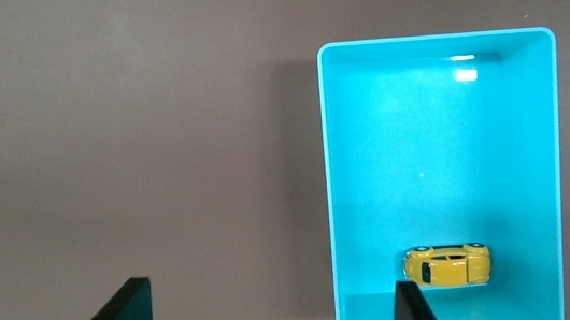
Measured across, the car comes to 4.7 centimetres.
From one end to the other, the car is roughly 10.6 centimetres.
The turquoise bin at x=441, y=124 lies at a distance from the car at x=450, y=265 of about 17.3 centimetres.
